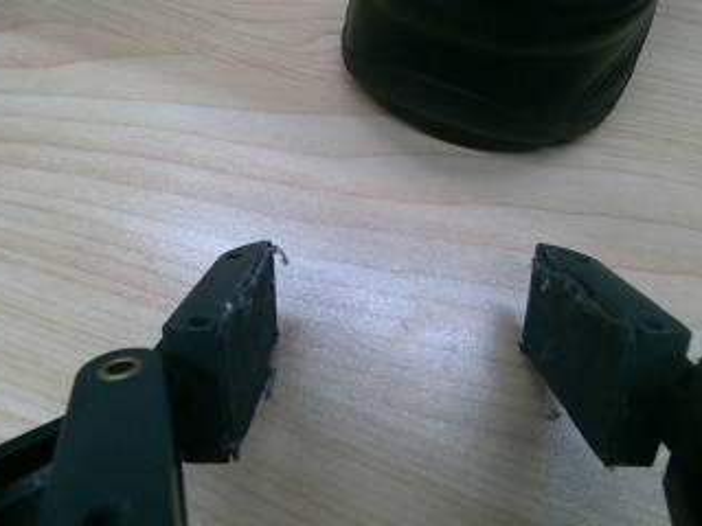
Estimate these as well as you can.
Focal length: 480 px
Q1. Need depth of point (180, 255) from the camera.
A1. 11.9 centimeters.

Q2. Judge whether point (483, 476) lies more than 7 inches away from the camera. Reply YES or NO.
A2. NO.

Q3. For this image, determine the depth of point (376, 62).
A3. 13.1 centimeters.

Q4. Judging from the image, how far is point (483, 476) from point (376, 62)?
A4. 10.6 centimeters.

